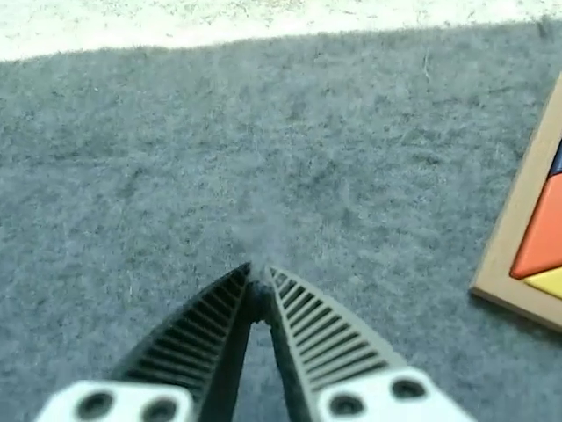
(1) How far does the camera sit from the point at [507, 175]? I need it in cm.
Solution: 17.6 centimetres
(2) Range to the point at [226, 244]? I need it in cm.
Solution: 17.6 centimetres
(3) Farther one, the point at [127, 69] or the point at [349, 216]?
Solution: The point at [127, 69]
